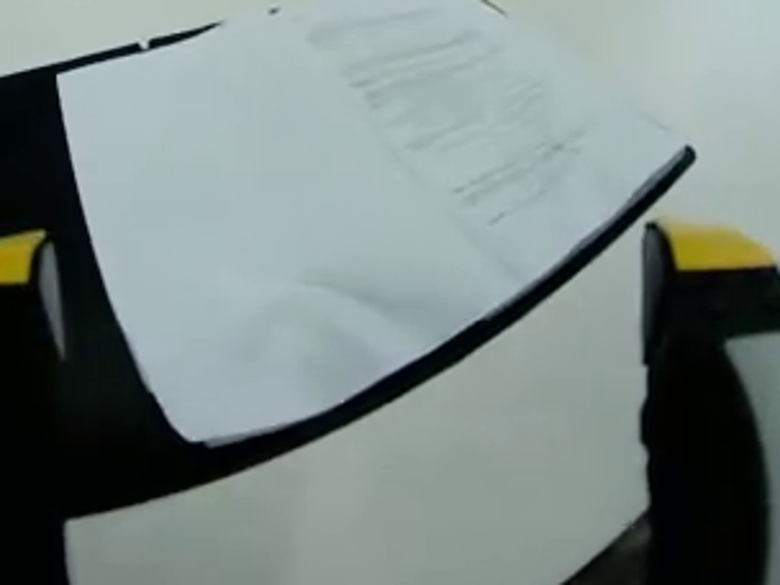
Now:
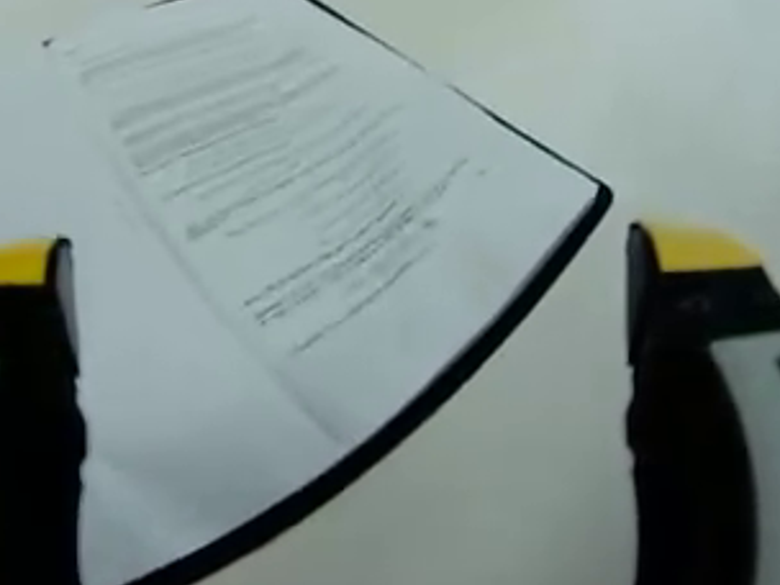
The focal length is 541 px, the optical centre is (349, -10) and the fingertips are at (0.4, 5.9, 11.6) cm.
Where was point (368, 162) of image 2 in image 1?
[528, 112]
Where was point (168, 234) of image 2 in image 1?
[393, 148]
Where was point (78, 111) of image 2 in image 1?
[312, 63]
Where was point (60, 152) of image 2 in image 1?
[301, 91]
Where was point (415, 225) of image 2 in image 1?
[564, 152]
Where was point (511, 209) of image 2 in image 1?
[626, 150]
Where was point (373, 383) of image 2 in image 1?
[538, 246]
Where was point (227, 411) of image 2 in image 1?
[441, 260]
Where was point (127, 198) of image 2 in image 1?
[360, 123]
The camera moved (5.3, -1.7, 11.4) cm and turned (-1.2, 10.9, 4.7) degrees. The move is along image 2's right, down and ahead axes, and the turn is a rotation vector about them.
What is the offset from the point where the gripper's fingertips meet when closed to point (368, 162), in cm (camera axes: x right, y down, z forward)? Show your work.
In image 1: (528, 112)
Lens distortion: small
Corrected for the turn = (528, 112) rotated by (1.2, -10.9, -4.7) degrees = (427, 85)
Shift in y = 85 − 162 = -77 px
Pixels from centre = 85 − (-10) = 95 px
Depth = (focal length × move down − pixels from centre × move ahead) / shift = (541 × (-1.7) − 95 × 11.4) / (-77) = (-919.7 − 1083) / (-77) = -2002.7 / (-77) = 26.0 cm
Right of the camera ≈ 0.9 cm
Down from the camera ≈ 8.6 cm
From the fingertips = (right, down, depth) − fingertips = (0.9, 8.6, 26.0) − (0.4, 5.9, 11.6) = (0.5, 2.7, 14.4) cm
Between the fingers? no
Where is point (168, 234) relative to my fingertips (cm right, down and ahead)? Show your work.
In image 1: (393, 148)
Lens distortion: too large to triangulate
Depth by eye ≈ 21.1 cm
Right of the camera ≈ -8.0 cm
Down from the camera ≈ 10.8 cm
From the fingertips = (right, down, depth) − fingertips = (-8.0, 10.8, 21.1) − (0.4, 5.9, 11.6) = (-8.4, 4.9, 9.5) cm
Between the fingers? no
